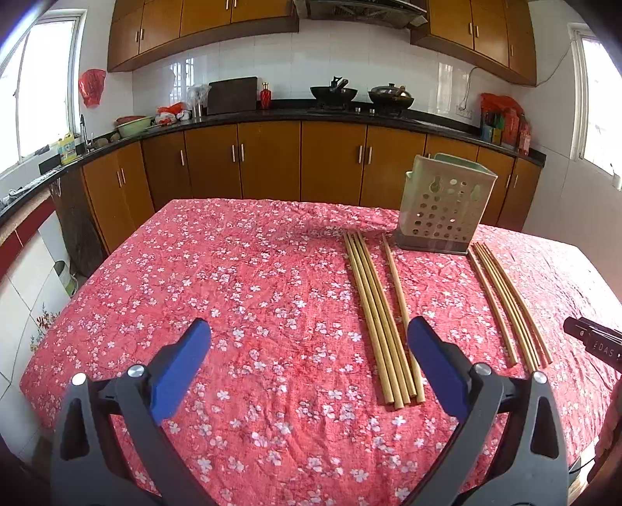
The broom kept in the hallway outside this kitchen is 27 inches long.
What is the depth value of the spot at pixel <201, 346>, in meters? roughly 0.10 m
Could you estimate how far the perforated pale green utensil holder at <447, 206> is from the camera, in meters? roughly 0.30 m
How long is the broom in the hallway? The broom in the hallway is 27 inches long.
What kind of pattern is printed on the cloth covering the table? Small white flowers
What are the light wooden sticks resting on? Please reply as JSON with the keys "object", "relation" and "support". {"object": "light wooden sticks", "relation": "on", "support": "table covered with a red cloth"}
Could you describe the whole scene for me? This is a kitchen with brown wooden cabinets, white tiled walls and a dark counter holding pans and other items. In front is a table under a red floral cloth, with two groups of light wooden sticks and a pale perforated container on it. Dark gripper jaws with blue pads reach in from the bottom of the view.
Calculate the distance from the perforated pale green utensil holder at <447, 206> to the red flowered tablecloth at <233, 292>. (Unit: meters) roughly 0.31 m
